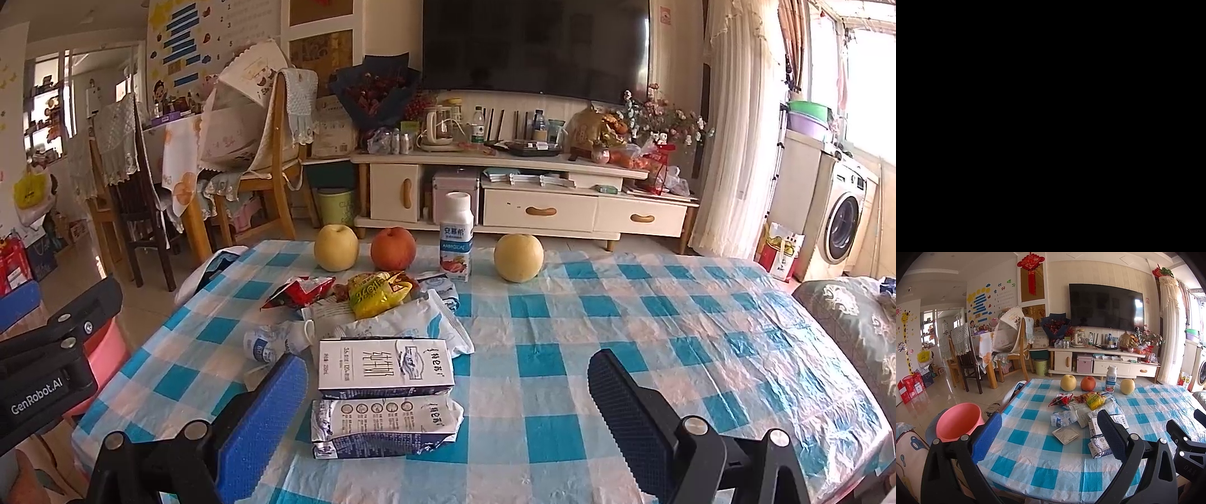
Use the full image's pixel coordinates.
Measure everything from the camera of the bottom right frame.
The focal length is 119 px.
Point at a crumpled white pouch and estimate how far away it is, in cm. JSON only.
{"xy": [1063, 419], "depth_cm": 37.0}
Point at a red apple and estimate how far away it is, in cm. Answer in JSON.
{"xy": [1088, 383], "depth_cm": 54.0}
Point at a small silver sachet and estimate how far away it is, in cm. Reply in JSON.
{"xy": [1066, 435], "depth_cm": 32.5}
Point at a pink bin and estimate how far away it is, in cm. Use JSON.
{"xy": [958, 421], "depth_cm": 38.3}
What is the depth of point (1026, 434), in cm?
34.3
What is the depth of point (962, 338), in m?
1.045
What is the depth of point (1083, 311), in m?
1.506
